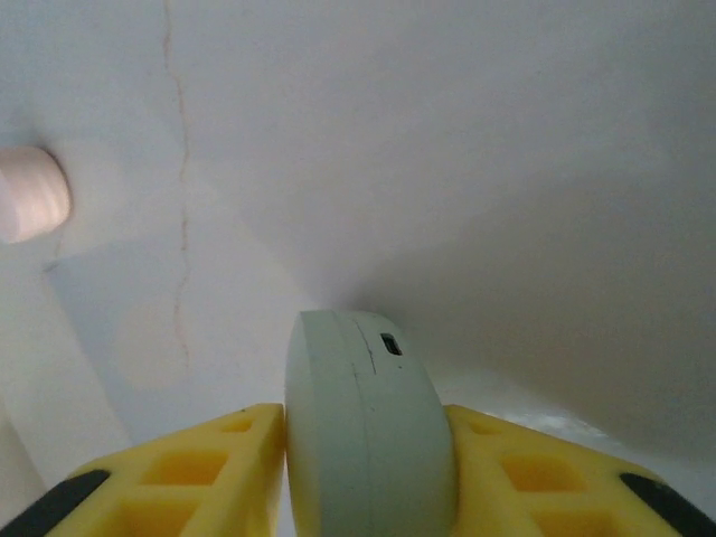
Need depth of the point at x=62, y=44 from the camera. It's 16 cm away.
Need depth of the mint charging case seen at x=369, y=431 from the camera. It's 7 cm away.
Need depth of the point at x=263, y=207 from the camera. It's 13 cm away.
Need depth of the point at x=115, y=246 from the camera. It's 20 cm away.
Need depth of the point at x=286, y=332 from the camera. It's 14 cm away.
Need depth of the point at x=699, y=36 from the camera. It's 6 cm away.
